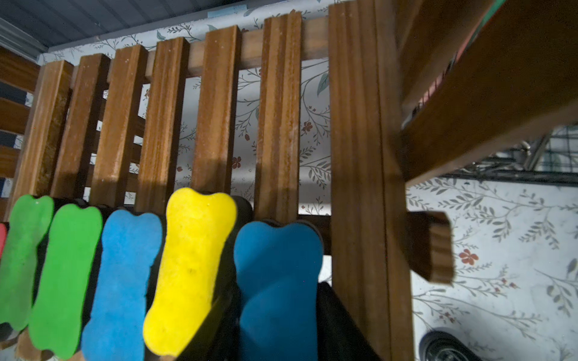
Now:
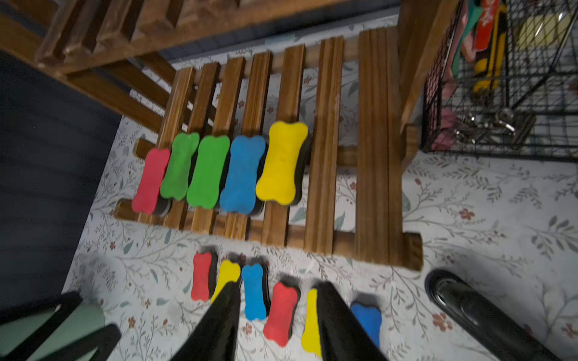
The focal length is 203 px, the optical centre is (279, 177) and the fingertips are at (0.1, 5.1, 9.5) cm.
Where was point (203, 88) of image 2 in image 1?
[79, 101]
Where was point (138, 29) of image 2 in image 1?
out of view
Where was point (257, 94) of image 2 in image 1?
[163, 115]
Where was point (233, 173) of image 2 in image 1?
[105, 289]
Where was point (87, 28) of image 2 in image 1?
out of view
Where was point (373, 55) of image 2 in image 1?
[352, 50]
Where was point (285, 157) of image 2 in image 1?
[195, 265]
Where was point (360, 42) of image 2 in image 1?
[330, 23]
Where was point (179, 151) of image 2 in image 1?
[20, 231]
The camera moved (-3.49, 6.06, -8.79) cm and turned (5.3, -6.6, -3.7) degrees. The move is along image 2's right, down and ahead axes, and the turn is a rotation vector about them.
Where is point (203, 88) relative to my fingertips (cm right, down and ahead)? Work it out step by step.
Same point in image 1: (79, 101)
Lens distortion: small
With the camera's turn undone = (79, 101) rotated by (-5.3, 6.6, 3.7) degrees = (129, 117)
Parallax in x = 129 - 203 = -74 px
Pixels from centre = 129 - 279 = -150 px
Depth = (focal length * move right - pixels from centre * move ahead) / parallax = (203 * (-3.49) - (-150) * (-8.79)) / (-74) = (-708.47 - 1318.5) / (-74) = -2026.97 / (-74) = 27.4 cm
Right of the camera: about -10.3 cm
Down from the camera: about -11.1 cm
Offset = (right, down, depth) - fingertips = (-10.3, -11.1, 27.4) - (0.1, 5.1, 9.5) = (-10.4, -16.2, 17.9) cm
Between the fingers? no
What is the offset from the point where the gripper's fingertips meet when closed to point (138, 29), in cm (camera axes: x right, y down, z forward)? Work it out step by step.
Same point in image 1: out of view, so can't triangulate
Depth by eye: about 13.0 cm
Right of the camera: about -9.0 cm
Down from the camera: about -8.9 cm
Offset = (right, down, depth) - fingertips = (-9.0, -8.9, 13.0) - (0.1, 5.1, 9.5) = (-9.1, -14.0, 3.5) cm
Between the fingers? no
